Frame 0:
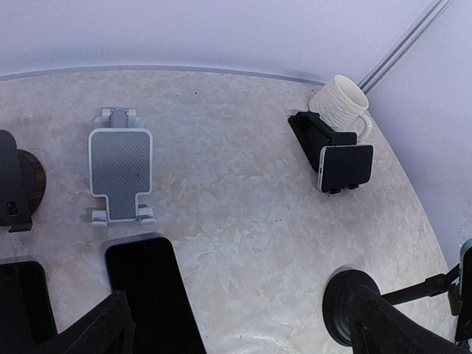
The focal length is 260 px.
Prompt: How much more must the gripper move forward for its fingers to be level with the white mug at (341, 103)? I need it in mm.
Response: Roughly 390 mm

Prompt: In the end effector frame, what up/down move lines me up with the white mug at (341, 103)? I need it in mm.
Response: Up: 16 mm

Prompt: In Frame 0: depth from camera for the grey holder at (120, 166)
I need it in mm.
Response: Roughly 242 mm

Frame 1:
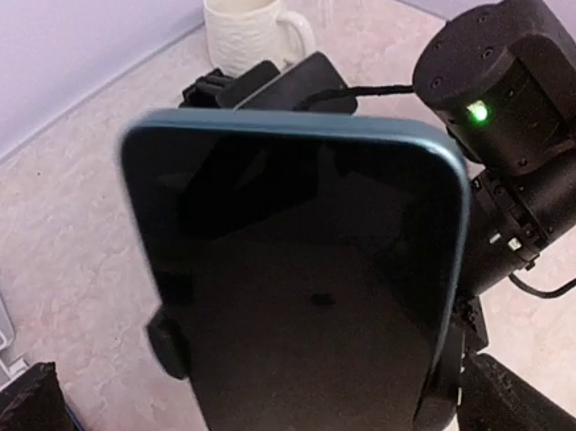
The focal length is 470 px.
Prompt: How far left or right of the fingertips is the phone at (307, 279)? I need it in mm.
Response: Right: 9 mm

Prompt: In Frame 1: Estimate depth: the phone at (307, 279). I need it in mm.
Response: Roughly 93 mm

